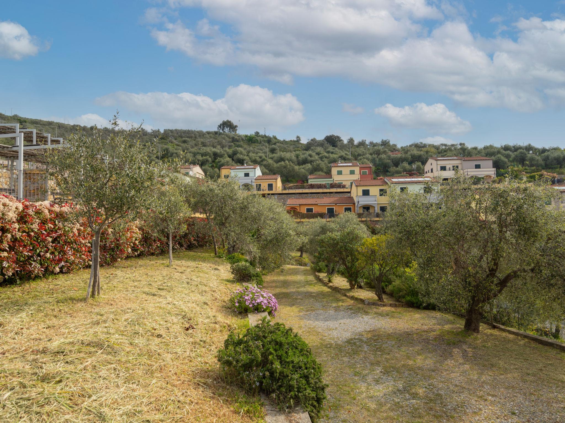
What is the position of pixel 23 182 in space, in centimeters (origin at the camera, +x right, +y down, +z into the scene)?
(-1309, -147, 1717)

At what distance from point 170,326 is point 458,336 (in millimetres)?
8194

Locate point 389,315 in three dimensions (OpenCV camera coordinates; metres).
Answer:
(4.09, 3.98, 12.96)

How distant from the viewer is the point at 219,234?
72.9 feet

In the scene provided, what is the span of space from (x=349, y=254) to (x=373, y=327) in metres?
6.75

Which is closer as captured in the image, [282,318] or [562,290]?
[562,290]

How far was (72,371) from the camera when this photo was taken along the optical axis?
4805 mm

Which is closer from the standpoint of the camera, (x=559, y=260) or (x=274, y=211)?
(x=559, y=260)

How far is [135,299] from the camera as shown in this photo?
8828 mm

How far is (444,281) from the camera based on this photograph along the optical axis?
9359mm

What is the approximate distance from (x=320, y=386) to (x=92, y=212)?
632 cm

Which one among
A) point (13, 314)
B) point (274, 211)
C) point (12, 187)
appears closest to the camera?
point (13, 314)

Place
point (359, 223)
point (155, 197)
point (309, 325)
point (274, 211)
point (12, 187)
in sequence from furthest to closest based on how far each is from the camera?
point (359, 223) → point (274, 211) → point (12, 187) → point (309, 325) → point (155, 197)

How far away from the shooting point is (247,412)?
5.05 m

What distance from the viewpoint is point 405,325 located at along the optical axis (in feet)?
38.0

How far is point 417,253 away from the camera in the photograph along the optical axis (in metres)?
10.1

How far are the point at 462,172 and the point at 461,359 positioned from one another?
5403mm

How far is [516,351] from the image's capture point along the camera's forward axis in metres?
8.89

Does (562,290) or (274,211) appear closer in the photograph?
(562,290)

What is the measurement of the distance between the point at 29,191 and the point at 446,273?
66.6ft

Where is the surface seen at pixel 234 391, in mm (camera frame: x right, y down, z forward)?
(-779, 2956, 5570)

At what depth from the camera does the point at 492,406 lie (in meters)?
6.17

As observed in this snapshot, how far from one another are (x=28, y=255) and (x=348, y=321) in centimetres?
1014
